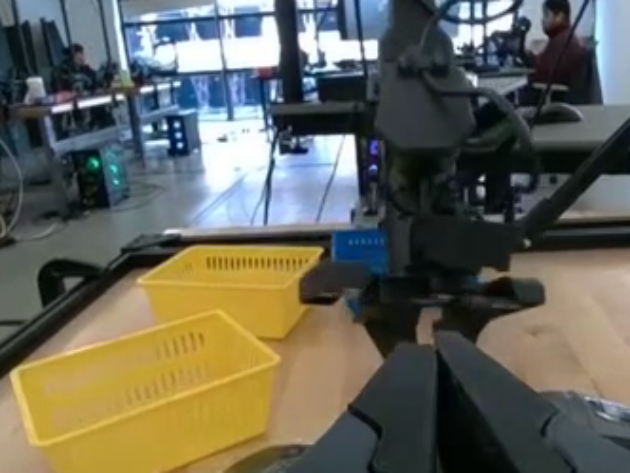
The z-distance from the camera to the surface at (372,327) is 42 cm.
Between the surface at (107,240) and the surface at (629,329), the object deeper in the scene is the surface at (107,240).
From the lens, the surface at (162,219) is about 355 cm away.
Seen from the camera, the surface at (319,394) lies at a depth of 48 cm.
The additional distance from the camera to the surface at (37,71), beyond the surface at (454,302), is 360 cm.
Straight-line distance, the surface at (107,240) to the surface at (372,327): 328 cm.
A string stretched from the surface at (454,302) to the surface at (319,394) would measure 13 cm.
